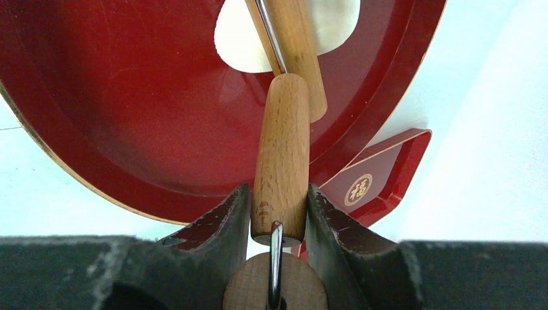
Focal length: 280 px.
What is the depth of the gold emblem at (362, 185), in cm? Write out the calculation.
True size ≈ 5.6 cm
Opposite edges: (345, 203), (372, 176)
Apparent size = √((372 − 345)² + (203 − 176)²) = 38 px
Distance from the camera = focal length × true size ÷ apparent size = 280 × 5.6 ÷ 38 = 41.3 cm
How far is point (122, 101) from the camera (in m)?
0.149
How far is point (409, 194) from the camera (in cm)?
56.1
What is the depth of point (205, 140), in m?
0.196
